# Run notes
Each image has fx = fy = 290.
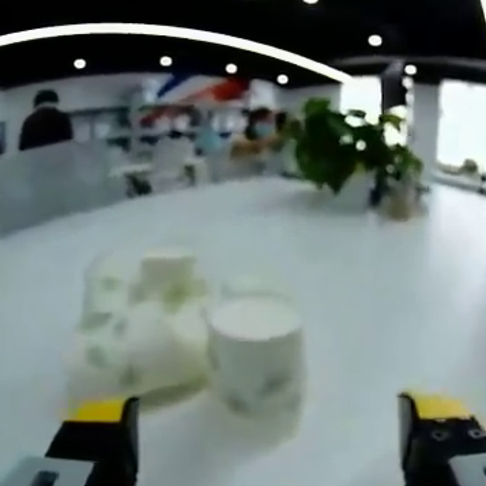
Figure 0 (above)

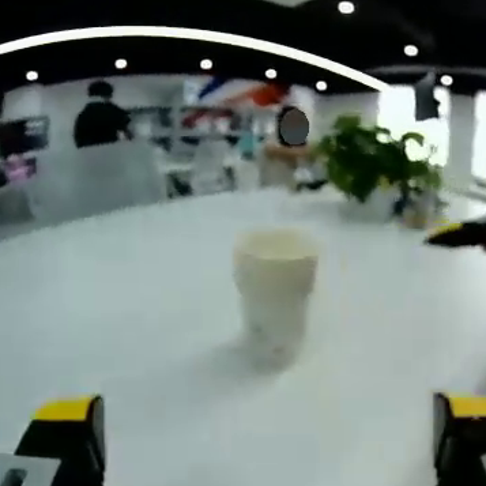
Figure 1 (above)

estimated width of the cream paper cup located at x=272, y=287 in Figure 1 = 5.6 centimetres.
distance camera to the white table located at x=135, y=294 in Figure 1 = 39.3 centimetres.
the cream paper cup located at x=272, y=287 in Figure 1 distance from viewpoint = 22.4 centimetres.
